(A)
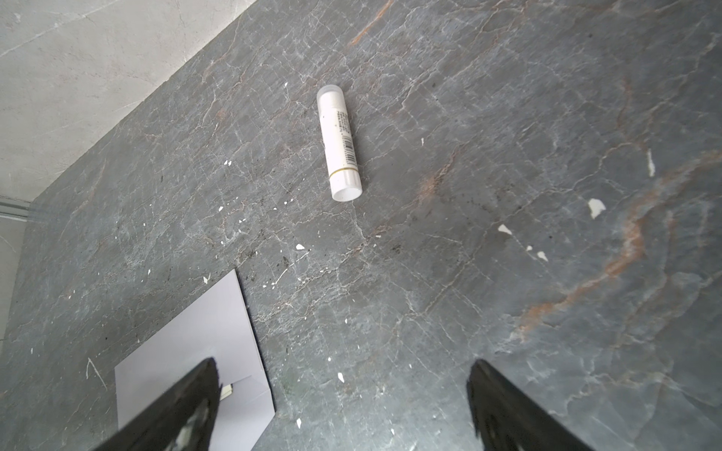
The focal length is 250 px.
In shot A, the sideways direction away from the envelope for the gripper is right.
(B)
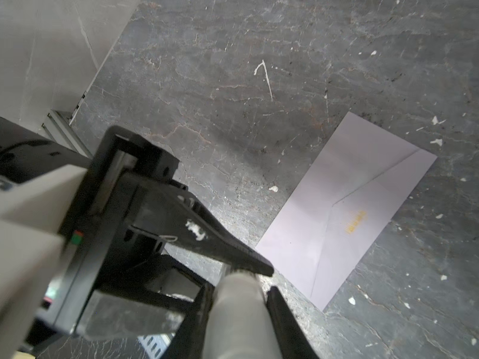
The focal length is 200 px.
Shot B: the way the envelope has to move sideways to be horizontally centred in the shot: left.
